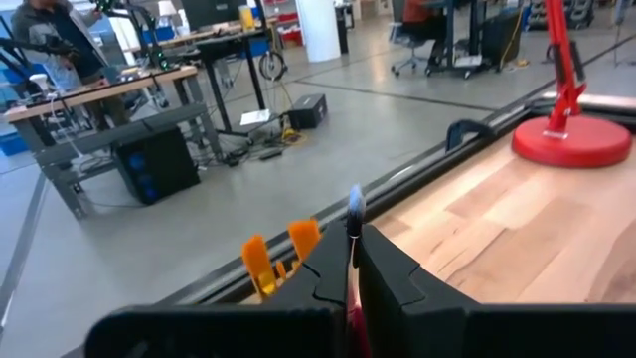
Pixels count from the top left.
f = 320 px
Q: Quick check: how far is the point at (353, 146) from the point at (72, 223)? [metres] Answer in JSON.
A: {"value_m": 2.23}
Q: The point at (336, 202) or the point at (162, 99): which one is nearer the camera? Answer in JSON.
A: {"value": "point at (336, 202)"}
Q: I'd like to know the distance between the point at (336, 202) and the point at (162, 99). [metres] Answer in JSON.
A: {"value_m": 2.12}
